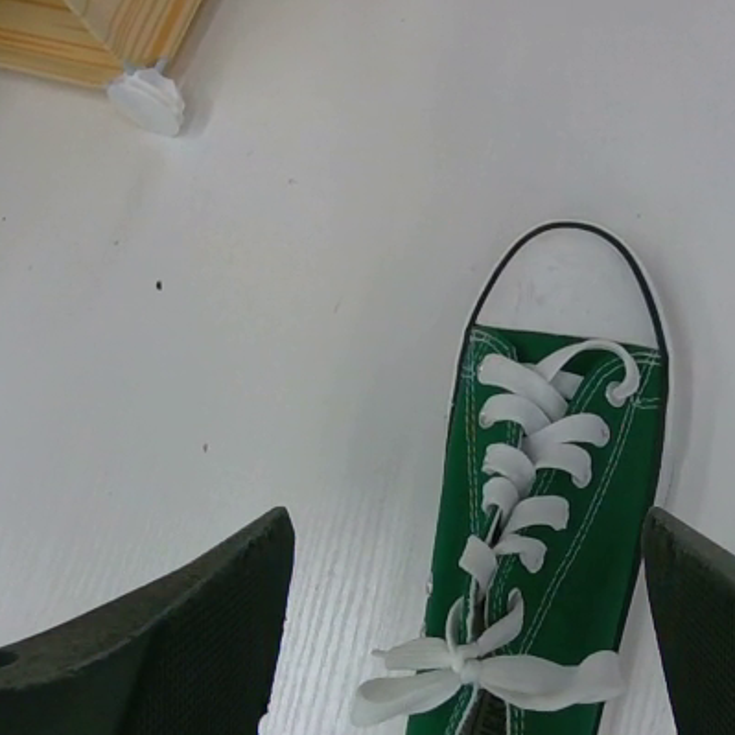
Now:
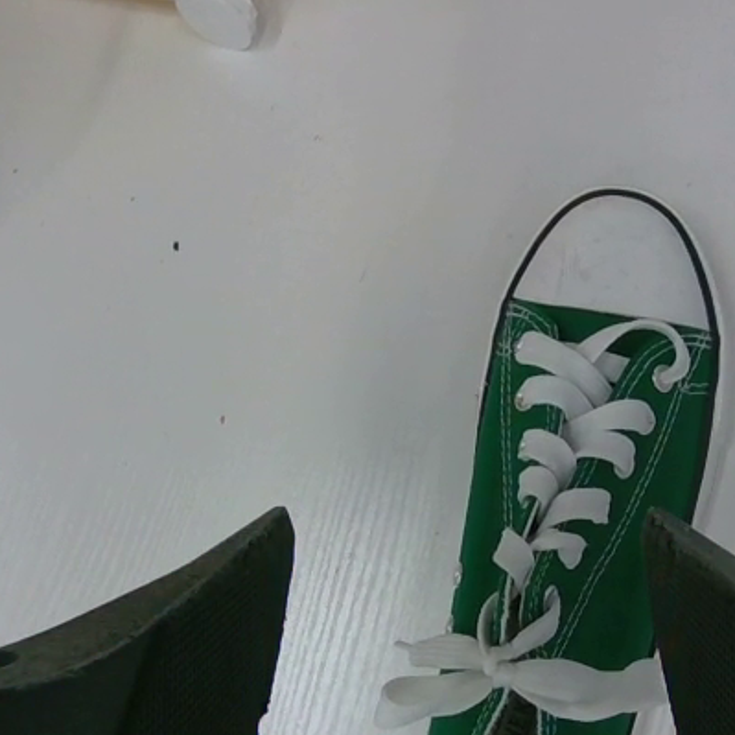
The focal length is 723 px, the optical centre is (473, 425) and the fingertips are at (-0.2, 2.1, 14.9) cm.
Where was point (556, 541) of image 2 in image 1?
[517, 545]
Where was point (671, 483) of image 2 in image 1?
[627, 491]
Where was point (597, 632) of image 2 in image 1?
[560, 631]
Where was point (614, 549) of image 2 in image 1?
[575, 554]
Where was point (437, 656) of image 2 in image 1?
[410, 659]
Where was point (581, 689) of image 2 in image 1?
[544, 682]
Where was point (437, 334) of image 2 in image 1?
[407, 361]
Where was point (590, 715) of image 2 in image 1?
[552, 705]
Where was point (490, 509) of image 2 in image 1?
[458, 520]
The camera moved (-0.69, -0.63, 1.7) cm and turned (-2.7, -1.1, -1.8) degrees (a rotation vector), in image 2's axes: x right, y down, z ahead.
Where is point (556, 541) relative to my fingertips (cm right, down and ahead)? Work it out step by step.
Same point in image 1: (517, 545)
Lens distortion: small
Without the rotation = (517, 545) rotated by (2.7, 1.1, 1.8) degrees = (527, 512)
Disparity in x = 527 - 556 = -29 px
Pixels from centre = 527 - 473 = 54 px
Depth = (focal length · move right - pixels from centre · move ahead) / disparity = (723 · (-0.69) - 54 · 1.7) / (-29) = (-498.87 - 91.8) / (-29) = -590.67 / (-29) = 20.4 cm
Right of the camera = (x - centre x) · depth / focal length = (556 - 473) · 20.4 / 723 = 2.3 cm
Down from the camera = (y - centre y) · depth / focal length = (541 - 425) · 20.4 / 723 = 3.3 cm
Offset = (right, down, depth) - fingertips = (2.3, 3.3, 20.4) - (-0.2, 2.1, 14.9) = (2.5, 1.2, 5.5) cm
Between the fingers? no
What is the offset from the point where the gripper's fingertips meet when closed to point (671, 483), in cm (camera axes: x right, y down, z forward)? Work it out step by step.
Same point in image 1: (627, 491)
Lens distortion: small
Without the rotation = (627, 491) rotated by (2.7, 1.1, 1.8) degrees = (639, 462)
Disparity in x = 639 - 671 = -32 px
Pixels from centre = 639 - 473 = 166 px
Depth = (focal length · move right - pixels from centre · move ahead) / disparity = (723 · (-0.69) - 166 · 1.7) / (-32) = (-498.87 - 282.2) / (-32) = -781.07 / (-32) = 24.4 cm
Right of the camera = (x - centre x) · depth / focal length = (671 - 473) · 24.4 / 723 = 6.7 cm
Down from the camera = (y - centre y) · depth / focal length = (483 - 425) · 24.4 / 723 = 2.0 cm
Offset = (right, down, depth) - fingertips = (6.7, 2.0, 24.4) - (-0.2, 2.1, 14.9) = (6.9, -0.1, 9.5) cm
Between the fingers? no
